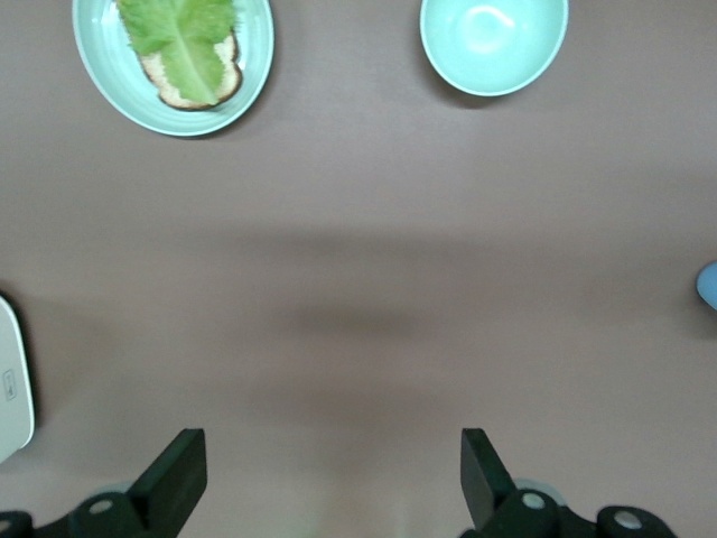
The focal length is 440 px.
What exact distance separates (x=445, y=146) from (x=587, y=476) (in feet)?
1.621

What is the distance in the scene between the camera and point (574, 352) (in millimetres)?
549

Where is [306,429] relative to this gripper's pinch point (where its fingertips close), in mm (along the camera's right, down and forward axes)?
(-65, 149, 423)

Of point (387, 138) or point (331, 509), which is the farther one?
point (331, 509)

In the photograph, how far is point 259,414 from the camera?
22.87 inches

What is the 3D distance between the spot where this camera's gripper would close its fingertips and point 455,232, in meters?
0.382

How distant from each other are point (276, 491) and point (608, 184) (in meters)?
0.591

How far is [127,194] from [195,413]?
0.296m

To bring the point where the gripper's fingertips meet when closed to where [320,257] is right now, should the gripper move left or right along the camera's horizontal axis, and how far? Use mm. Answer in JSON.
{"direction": "left", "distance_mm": 39}

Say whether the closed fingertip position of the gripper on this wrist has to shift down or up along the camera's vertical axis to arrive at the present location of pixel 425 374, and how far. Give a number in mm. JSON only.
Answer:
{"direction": "down", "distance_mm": 68}

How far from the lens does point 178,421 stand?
58.7 centimetres

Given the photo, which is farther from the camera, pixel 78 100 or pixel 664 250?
pixel 664 250

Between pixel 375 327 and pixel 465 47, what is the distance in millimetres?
329

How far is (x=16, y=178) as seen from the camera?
0.501 metres

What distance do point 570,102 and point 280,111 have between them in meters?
0.316

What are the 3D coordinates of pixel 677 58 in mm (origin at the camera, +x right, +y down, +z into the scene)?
(333, -227, 455)

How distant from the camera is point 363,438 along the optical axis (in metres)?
0.589

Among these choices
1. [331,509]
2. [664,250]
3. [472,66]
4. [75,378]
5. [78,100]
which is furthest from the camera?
[331,509]

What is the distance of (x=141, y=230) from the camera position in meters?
0.515

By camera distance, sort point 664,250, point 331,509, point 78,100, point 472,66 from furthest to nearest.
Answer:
point 331,509 → point 664,250 → point 78,100 → point 472,66

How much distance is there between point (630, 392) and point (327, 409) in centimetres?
39.8

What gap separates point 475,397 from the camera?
1.866 feet

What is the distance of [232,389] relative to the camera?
57.2cm

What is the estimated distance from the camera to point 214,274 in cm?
52.8

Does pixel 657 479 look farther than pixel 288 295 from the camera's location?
Yes

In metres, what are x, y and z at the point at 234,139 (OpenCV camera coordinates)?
(-0.142, -0.150, 0.485)

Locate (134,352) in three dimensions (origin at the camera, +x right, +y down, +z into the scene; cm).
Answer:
(-29.4, 10.2, 55.9)
